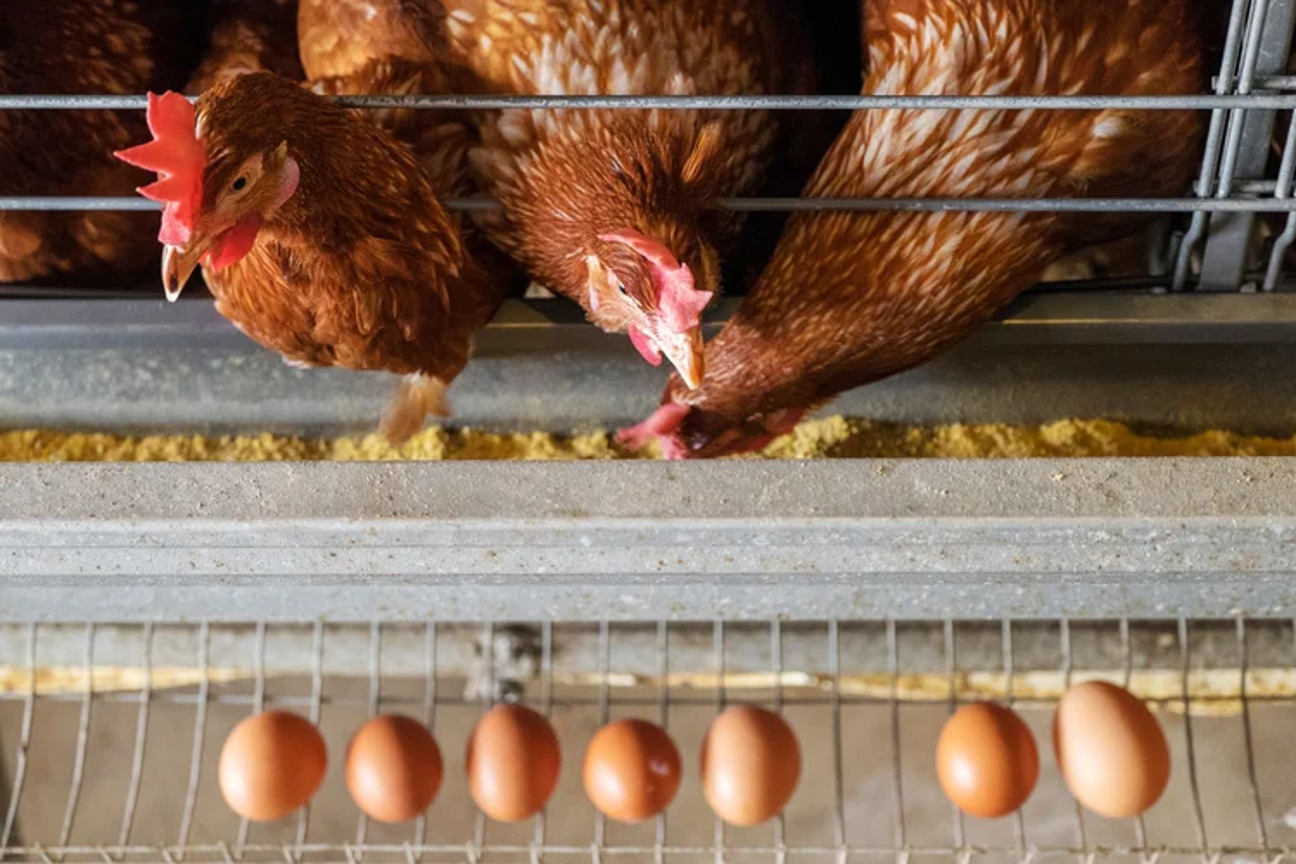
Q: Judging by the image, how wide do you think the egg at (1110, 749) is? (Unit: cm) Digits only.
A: 4.7
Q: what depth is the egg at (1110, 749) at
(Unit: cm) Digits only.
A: 62.2
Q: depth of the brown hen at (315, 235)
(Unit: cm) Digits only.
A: 57.0
